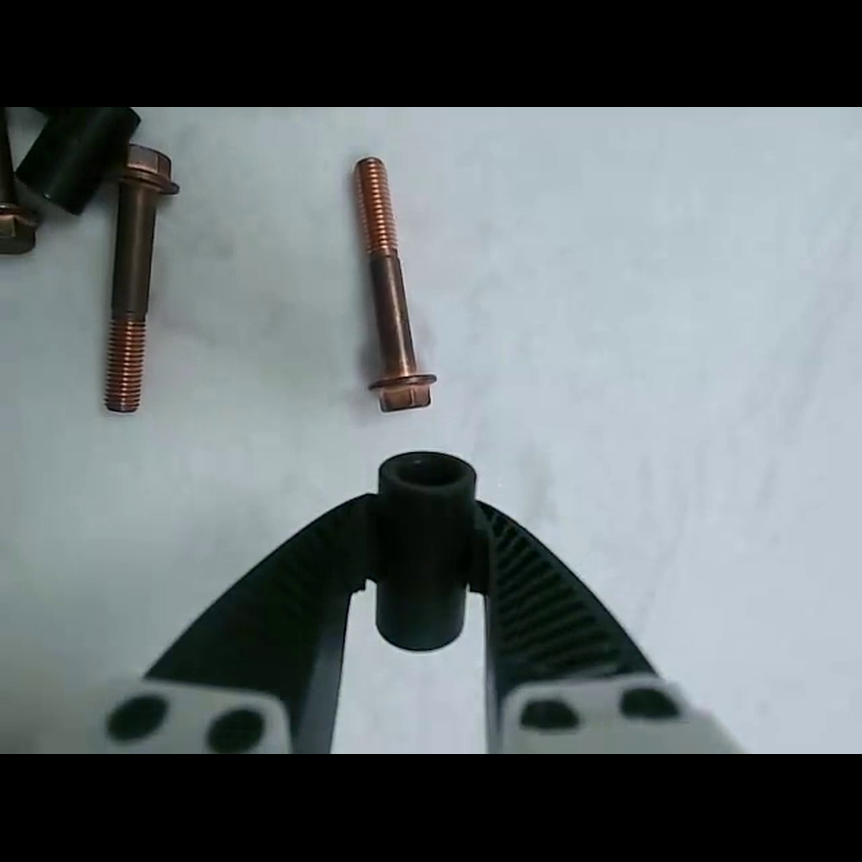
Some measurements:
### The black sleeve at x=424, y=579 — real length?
Lengthwise, the black sleeve at x=424, y=579 comes in at around 4.4 cm.

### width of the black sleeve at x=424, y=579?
From the image, the width of the black sleeve at x=424, y=579 is estimated at 2.1 cm.

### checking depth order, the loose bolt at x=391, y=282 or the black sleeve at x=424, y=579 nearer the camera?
Of the loose bolt at x=391, y=282 and the black sleeve at x=424, y=579, the one in front from the camera's view is the black sleeve.

